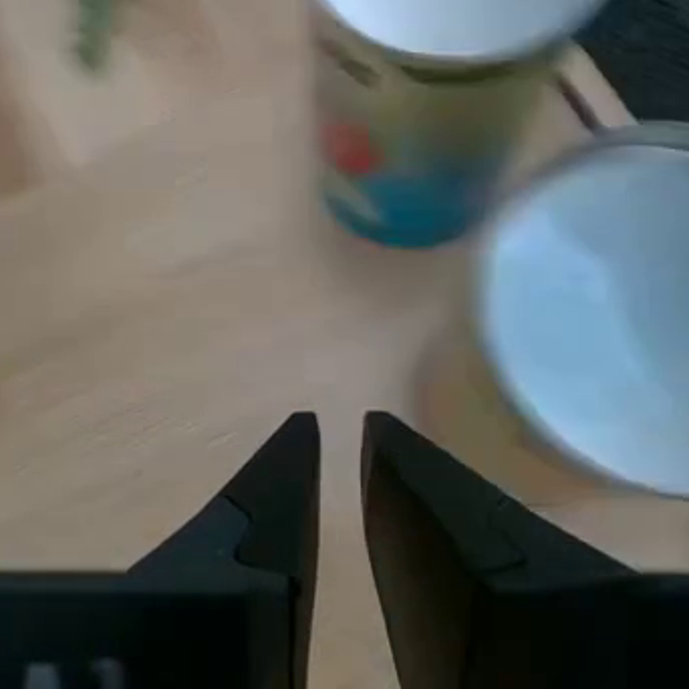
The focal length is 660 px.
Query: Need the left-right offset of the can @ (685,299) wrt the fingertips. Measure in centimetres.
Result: Should be 6 cm to the right.
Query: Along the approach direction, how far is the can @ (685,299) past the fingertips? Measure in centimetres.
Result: It's 1 cm.
